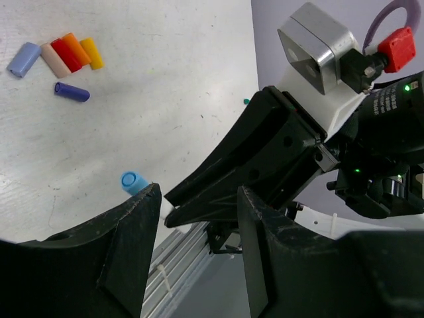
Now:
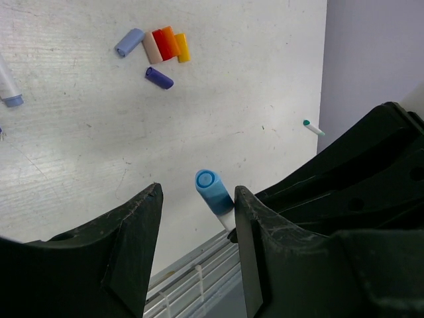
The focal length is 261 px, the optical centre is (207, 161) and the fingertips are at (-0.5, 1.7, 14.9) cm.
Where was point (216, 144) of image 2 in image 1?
[154, 145]
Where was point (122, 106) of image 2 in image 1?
[33, 132]
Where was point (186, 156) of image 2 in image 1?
[123, 165]
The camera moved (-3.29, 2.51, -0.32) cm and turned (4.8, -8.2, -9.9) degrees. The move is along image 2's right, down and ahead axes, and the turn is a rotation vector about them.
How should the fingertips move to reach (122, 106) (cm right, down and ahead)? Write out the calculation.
Match in image 1: (33, 132)
Lens distortion: small
With the camera's turn undone = (33, 132) rotated by (-4.8, 8.2, 9.9) degrees = (89, 131)
Parallax in x = 89 − 122 = -33 px
Pixels from centre = 89 − 207 = -118 px
Depth = (focal length × move right − pixels from centre × move ahead) / parallax = (261 × (-3.29) − (-118) × (-0.32)) / (-33) = (-858.69 − 37.76) / (-33) = -896.45 / (-33) = 27.2 cm
Right of the camera = (x − centre x) × depth / focal length = (122 − 207) × 27.2 / 261 = -8.9 cm
Down from the camera = (y − centre y) × depth / focal length = (106 − 161) × 27.2 / 261 = -5.7 cm
From the fingertips = (right, down, depth) − fingertips = (-8.9, -5.7, 27.2) − (-0.5, 1.7, 14.9) = (-8.4, -7.4, 12.3) cm
Between the fingers? no
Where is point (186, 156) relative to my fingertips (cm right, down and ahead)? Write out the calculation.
Match in image 1: (123, 165)
Lens distortion: small
With the camera's turn undone = (123, 165) rotated by (-4.8, 8.2, 9.9) degrees = (161, 175)
Parallax in x = 161 − 186 = -25 px
Pixels from centre = 161 − 207 = -46 px
Depth = (focal length × move right − pixels from centre × move ahead) / parallax = (261 × (-3.29) − (-46) × (-0.32)) / (-25) = (-858.69 − 14.72) / (-25) = -873.41 / (-25) = 34.9 cm
Right of the camera = (x − centre x) × depth / focal length = (186 − 207) × 34.9 / 261 = -2.8 cm
Down from the camera = (y − centre y) × depth / focal length = (156 − 161) × 34.9 / 261 = -0.7 cm
From the fingertips = (right, down, depth) − fingertips = (-2.8, -0.7, 34.9) − (-0.5, 1.7, 14.9) = (-2.3, -2.4, 20.0) cm
Between the fingers? no
